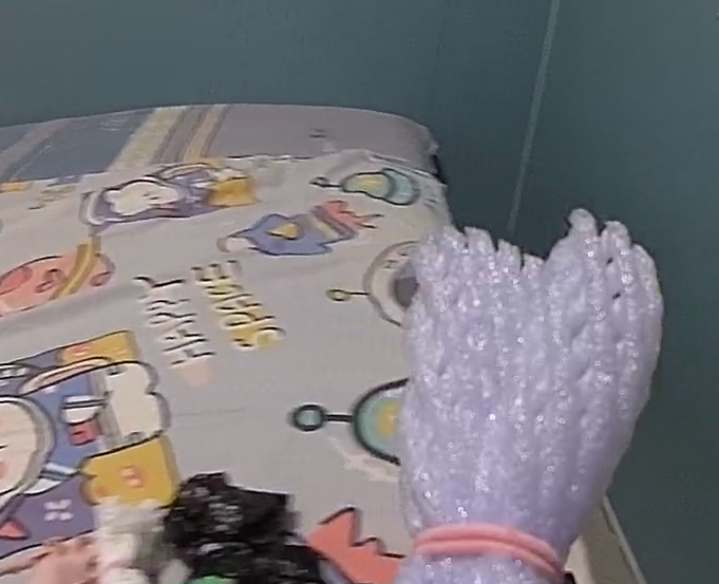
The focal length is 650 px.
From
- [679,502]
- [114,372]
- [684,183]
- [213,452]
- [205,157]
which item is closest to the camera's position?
[213,452]

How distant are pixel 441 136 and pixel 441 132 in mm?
12

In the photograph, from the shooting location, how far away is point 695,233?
2.852ft

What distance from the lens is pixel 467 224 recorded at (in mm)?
1812

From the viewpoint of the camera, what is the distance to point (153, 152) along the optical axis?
120.4 centimetres

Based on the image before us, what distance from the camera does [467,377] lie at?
0.117 metres

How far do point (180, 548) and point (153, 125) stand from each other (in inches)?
49.67

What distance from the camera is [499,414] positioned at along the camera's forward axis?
0.109 metres

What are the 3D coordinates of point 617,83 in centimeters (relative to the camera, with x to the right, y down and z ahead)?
(48.0, -43.1, 116.5)

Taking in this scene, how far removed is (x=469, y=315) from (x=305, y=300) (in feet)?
1.802

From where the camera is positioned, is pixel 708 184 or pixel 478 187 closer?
pixel 708 184

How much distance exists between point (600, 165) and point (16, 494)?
1162 mm

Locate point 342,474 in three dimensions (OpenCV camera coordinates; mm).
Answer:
(-13, 128, 448)

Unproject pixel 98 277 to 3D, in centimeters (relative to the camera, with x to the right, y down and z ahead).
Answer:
(-30.4, -2.9, 71.8)

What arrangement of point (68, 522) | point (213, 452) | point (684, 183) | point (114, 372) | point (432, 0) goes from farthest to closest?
point (432, 0)
point (684, 183)
point (114, 372)
point (213, 452)
point (68, 522)

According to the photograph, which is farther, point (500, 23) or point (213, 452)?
point (500, 23)

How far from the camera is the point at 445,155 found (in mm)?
1720

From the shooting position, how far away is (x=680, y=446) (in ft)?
2.787

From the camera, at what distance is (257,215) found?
0.874m

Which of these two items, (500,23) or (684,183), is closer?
(684,183)

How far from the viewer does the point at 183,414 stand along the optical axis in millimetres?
505

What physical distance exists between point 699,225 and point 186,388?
29.10 inches

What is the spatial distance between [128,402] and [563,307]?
468 mm
